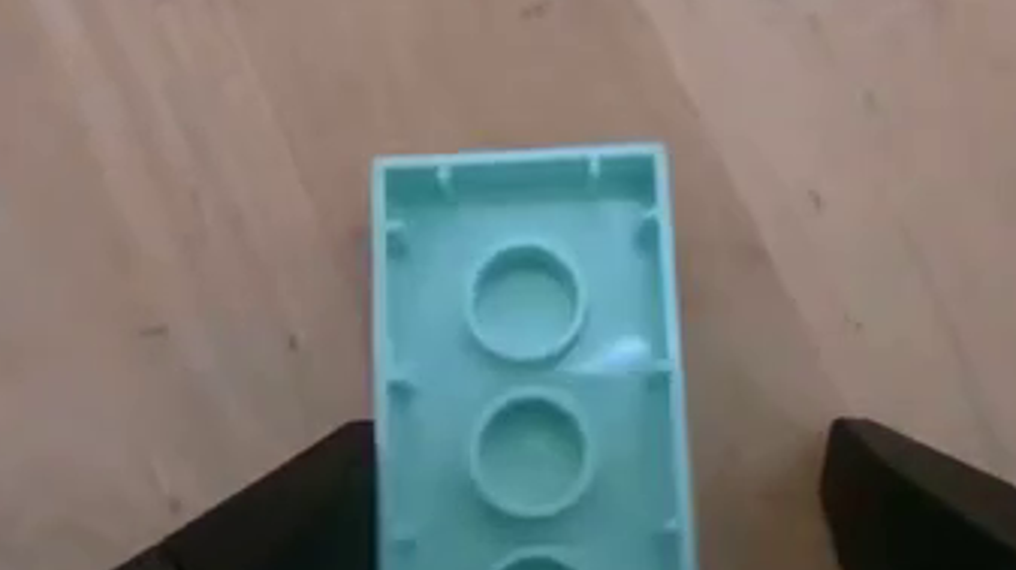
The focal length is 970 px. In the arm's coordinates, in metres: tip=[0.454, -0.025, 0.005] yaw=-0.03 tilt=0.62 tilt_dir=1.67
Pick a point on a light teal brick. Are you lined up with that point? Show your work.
Light teal brick: pixel (532, 459)
Spot straight below the gripper: (605, 456)
Error right in the image ≈ -0.007 m
Error up in the image ≈ -0.001 m
Image right, in the arm's axes = (cos(yaw), sin(yaw)) = (cos(-0.03), sin(-0.03)) = (1.000, -0.030)
Image up, in the arm's axes = (-sin(yaw), cos(yaw)) = (0.030, 1.000)
Move = error right × image right + error up × image up = -0.007 × (1.000, -0.030) + (-0.001) × (0.030, 1.000) = (-0.007, -0.001) m
Target = tip + move = (0.454, -0.025) + (-0.007, -0.001) = (0.447, -0.026) m
Distance to move = √((-0.007)² + (-0.001)²) = 0.007 m
Lined up (within 0.02 m)? 0.007 < 0.02, so yes
